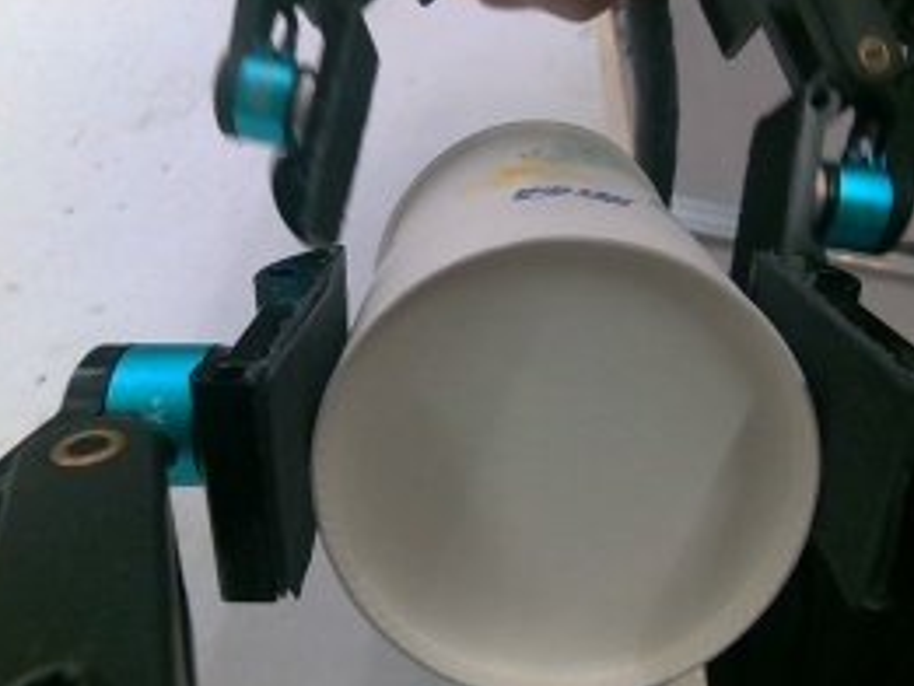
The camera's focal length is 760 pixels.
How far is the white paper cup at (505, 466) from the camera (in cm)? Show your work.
True size ~ 5.2 cm
Opposite edges: (350, 598), (725, 281)
Size in the image = sqrt((725 - 350)**2 + (598 - 281)**2) = 491 px
Depth = focal length * true size / size in the image = 760 * 5.2 / 491 = 8.0 cm
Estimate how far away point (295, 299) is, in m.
0.091
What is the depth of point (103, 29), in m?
0.388
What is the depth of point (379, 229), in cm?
31.2
